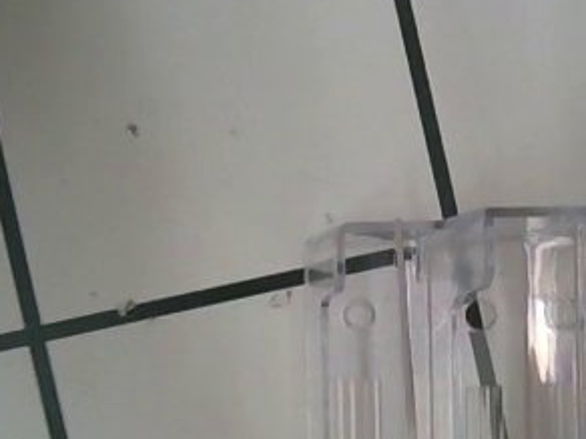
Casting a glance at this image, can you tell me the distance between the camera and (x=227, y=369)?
0.610 ft

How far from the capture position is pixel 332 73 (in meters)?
0.194

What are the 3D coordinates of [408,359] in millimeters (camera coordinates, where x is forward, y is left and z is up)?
(186, -28, -34)

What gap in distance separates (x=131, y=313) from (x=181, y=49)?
63 mm

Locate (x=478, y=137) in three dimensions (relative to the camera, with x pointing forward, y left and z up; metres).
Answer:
(0.193, -0.046, 0.020)

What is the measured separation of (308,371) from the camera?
0.186 m

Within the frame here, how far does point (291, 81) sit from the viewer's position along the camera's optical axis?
0.637ft

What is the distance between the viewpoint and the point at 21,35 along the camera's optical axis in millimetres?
195

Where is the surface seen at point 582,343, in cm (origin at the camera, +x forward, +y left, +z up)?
(18.5, -7.1, -3.0)

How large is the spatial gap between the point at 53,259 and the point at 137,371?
32 millimetres

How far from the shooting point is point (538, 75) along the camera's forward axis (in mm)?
195

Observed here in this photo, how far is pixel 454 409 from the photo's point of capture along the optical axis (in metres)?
0.185

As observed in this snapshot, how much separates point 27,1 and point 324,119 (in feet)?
0.239

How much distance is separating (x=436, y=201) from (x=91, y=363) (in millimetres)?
89

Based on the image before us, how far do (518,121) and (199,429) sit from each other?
0.107 metres

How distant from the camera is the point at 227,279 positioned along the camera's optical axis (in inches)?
7.42

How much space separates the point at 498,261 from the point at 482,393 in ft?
0.106

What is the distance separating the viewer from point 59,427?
0.184 m
